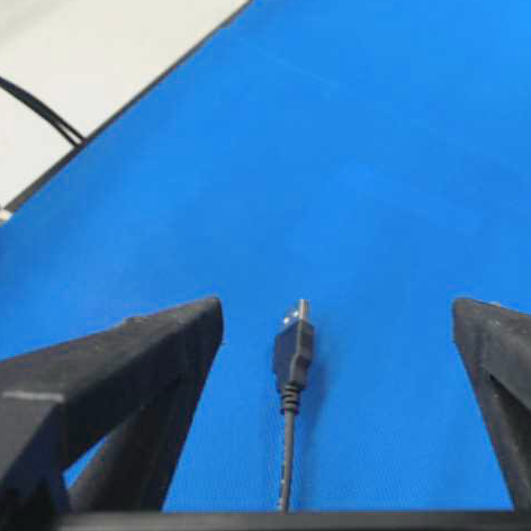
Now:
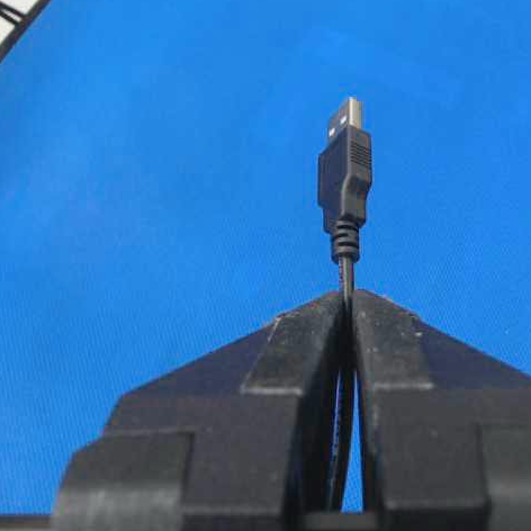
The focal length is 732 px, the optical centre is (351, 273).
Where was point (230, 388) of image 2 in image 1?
on the gripper
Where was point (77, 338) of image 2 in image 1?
hidden
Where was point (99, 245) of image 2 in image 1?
hidden
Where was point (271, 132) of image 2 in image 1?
[303, 247]
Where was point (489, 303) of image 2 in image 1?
hidden
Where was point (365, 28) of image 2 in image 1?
[391, 167]
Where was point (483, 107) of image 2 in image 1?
[501, 238]
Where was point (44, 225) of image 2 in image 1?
[81, 316]
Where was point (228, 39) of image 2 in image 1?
[267, 168]
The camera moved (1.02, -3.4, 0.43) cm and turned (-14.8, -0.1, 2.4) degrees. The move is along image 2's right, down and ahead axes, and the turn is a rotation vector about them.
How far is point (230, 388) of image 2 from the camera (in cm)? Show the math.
In image 1: it moves with the camera, so can't triangulate
Depth by eye ≈ 9.5 cm
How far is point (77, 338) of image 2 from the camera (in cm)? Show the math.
In image 1: hidden, so can't triangulate
Depth by eye ≈ 25.8 cm
